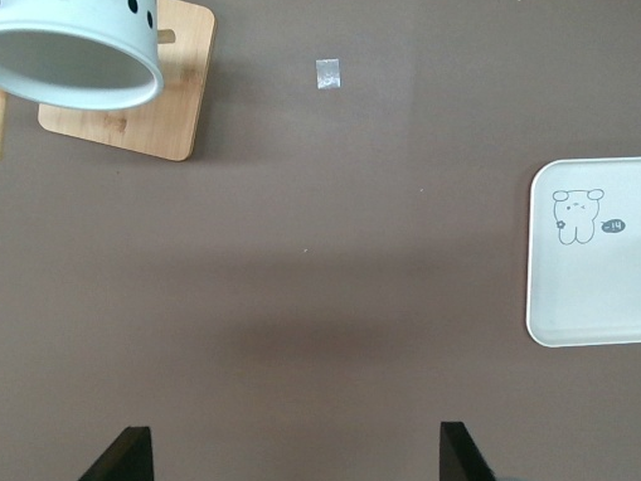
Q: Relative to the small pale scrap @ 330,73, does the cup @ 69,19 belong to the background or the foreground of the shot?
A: the foreground
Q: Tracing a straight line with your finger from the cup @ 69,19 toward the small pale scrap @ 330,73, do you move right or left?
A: right
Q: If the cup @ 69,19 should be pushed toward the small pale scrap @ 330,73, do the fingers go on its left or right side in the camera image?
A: left
